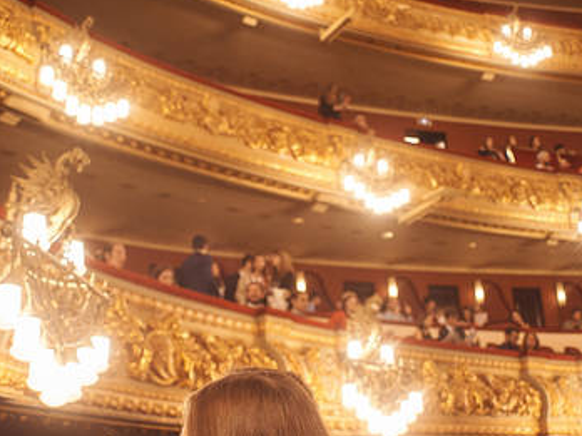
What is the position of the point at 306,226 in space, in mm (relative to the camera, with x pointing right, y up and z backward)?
(252, -133, -11962)

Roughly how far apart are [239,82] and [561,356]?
721 cm

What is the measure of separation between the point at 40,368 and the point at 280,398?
10.3 ft

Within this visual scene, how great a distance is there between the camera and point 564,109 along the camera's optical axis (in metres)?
16.5

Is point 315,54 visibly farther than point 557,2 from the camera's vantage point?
No

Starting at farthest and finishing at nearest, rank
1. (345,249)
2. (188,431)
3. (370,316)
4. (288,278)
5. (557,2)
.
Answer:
(557,2) → (345,249) → (288,278) → (370,316) → (188,431)

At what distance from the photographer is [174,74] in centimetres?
978

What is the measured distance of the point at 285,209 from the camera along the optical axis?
37.0 feet

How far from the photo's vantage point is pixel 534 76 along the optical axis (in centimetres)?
1513

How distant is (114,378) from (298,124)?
6.05 meters

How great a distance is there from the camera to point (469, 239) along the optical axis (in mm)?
13461

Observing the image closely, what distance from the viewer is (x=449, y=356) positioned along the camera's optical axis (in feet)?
32.3

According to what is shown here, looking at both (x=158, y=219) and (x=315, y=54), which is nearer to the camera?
(x=158, y=219)

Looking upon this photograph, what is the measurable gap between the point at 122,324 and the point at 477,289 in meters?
9.68

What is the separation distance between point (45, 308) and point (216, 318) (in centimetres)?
318

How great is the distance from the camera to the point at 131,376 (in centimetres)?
602

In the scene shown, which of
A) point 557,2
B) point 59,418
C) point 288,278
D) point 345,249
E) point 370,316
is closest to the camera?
point 59,418

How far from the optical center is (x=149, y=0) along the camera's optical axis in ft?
38.2

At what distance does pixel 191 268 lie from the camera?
748 centimetres

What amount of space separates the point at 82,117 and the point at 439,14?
8.80 metres

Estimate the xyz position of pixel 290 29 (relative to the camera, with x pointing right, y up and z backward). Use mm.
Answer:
(-15, 3151, -12520)

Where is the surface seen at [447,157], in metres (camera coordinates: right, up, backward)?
(2.74, 1.06, -13.17)
